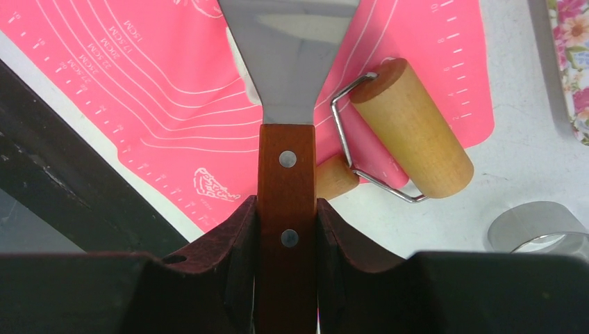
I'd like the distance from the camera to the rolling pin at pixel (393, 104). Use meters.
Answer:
0.172 meters
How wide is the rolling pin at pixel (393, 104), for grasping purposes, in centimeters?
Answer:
3.8 centimeters
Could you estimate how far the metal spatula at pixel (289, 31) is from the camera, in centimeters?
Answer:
11.7 centimeters
